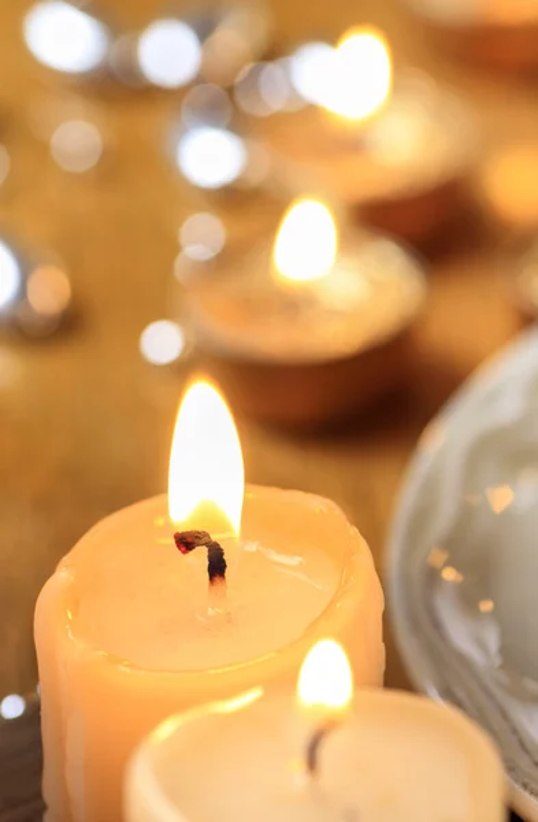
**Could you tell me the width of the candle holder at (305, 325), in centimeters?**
5.7 cm

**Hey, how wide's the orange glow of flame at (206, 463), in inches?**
0.4 in

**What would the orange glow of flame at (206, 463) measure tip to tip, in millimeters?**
23 mm

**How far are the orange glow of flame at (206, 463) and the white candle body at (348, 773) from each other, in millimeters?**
64 mm

